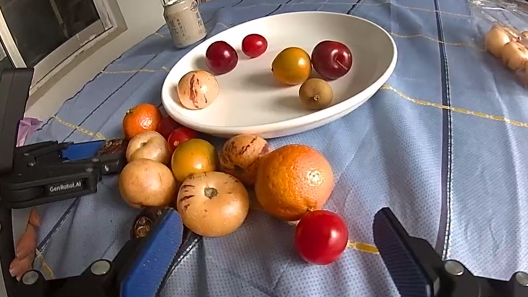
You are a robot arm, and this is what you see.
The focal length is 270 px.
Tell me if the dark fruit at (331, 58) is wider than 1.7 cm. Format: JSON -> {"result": true}
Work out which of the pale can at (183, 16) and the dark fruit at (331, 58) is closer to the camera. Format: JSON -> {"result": "dark fruit"}
